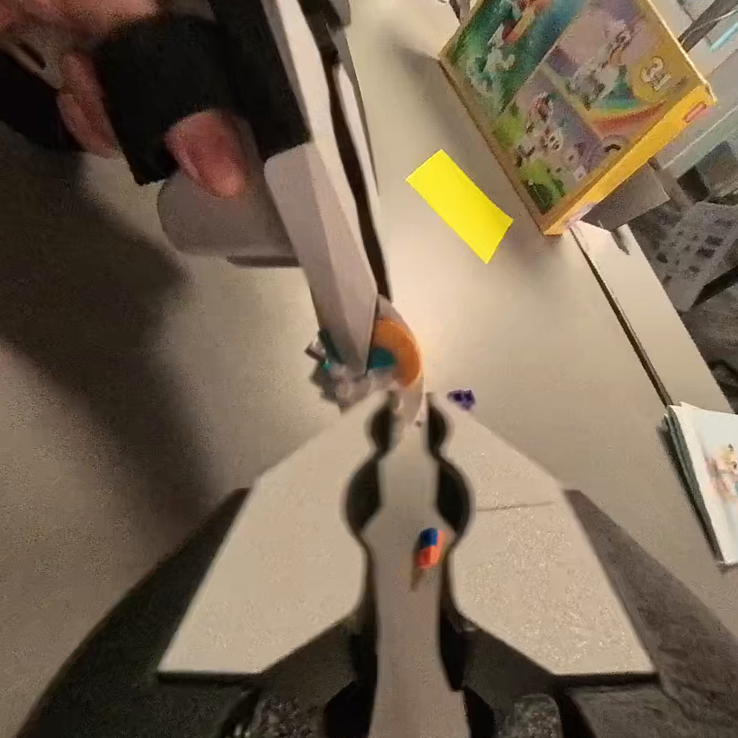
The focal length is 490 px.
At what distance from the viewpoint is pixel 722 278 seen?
2231 millimetres

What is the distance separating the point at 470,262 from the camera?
0.344 meters

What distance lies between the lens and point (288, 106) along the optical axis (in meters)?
0.132

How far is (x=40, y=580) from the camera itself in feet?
0.424

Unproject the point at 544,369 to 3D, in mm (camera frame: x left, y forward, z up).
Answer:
(-120, 328, -3)

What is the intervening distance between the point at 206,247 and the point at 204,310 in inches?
1.86

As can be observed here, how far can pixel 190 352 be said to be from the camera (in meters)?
0.191

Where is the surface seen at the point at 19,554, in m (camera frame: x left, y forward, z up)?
(0.090, 0.130, -0.050)

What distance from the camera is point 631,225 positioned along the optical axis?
3.273m

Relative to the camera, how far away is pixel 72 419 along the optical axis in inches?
6.16

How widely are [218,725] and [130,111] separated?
14.7 cm

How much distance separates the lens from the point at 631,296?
49.9 cm

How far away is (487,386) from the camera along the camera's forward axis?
0.282m

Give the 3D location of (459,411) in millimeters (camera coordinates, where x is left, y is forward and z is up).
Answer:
(-23, 120, -12)
